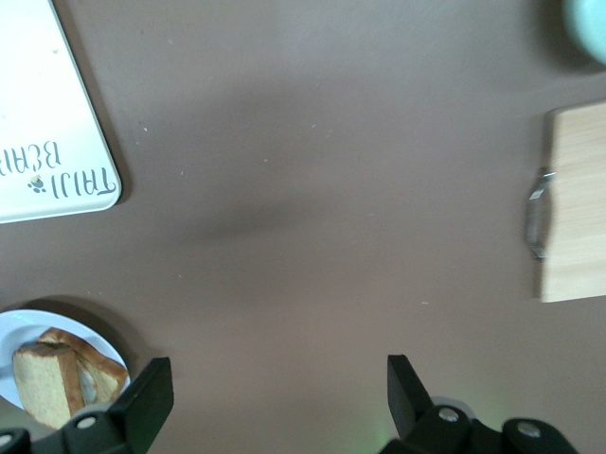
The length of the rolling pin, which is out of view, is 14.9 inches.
<question>Quick one: the point at 484,351 or the wooden board seen at 576,203, which is farther out from the camera?</question>
<answer>That would be the point at 484,351.</answer>
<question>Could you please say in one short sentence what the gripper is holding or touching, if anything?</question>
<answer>The gripper's fingers are open with nothing held between them.</answer>
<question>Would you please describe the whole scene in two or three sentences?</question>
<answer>The photo looks down on a mostly bare brownish-grey surface, with the gripper's black fingers at the bottom edge. A plate with slices of bread is at the lower left, and a pale tray-like object with upside-down lettering is at the upper left. On the right there is a light wooden board with a metal handle, and part of a rounded turquoise object shows in the top corner.</answer>
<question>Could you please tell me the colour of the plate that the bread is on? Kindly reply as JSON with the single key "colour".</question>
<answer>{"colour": "white"}</answer>
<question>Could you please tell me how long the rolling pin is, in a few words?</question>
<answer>14.9 inches long</answer>
